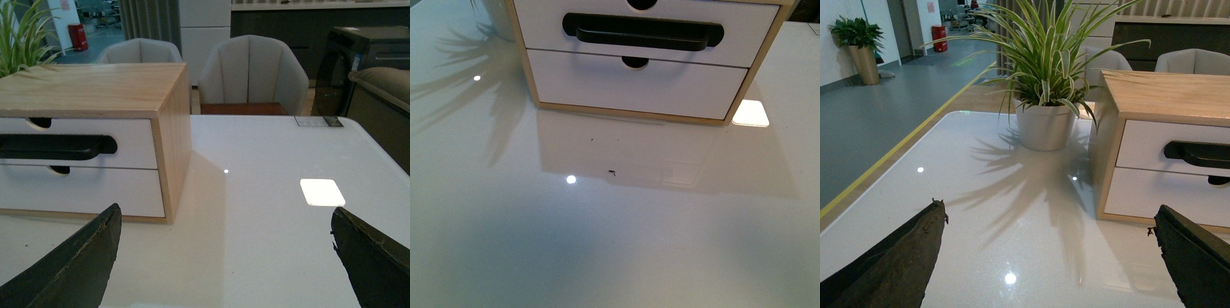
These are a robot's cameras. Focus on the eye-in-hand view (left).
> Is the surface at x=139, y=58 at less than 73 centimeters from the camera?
Nope.
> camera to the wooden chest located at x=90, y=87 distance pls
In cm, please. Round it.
About 42 centimeters.
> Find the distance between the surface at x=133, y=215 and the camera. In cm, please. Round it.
About 44 centimeters.
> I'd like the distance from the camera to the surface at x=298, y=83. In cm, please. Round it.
About 108 centimeters.
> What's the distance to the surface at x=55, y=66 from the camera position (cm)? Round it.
About 56 centimeters.
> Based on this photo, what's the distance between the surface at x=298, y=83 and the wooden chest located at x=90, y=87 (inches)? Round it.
About 35 inches.
